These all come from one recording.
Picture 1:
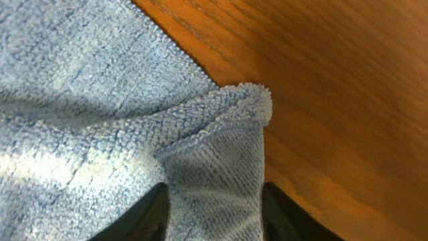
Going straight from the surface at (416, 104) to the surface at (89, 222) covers 0.218 m.
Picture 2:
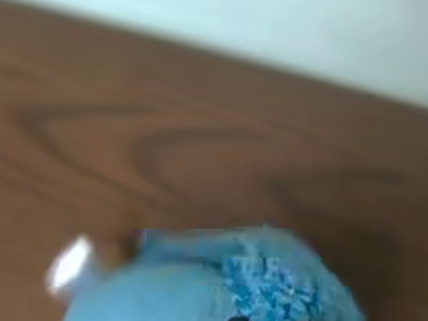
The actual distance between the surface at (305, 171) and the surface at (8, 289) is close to 0.222 m.
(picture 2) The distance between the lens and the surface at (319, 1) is 0.438 m.
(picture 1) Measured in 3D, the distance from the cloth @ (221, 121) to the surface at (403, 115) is 0.139 m.
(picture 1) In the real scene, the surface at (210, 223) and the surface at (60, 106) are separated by 0.091 m, point to point.
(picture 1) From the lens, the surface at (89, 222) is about 0.103 m away.
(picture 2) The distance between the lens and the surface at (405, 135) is 0.452 m.
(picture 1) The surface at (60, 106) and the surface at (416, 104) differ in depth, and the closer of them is the surface at (60, 106).
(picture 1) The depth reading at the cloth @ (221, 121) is 0.102 m.
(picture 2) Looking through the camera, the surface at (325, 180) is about 0.435 m away.
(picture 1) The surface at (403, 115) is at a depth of 0.150 m.
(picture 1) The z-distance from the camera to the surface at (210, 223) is 0.108 m.
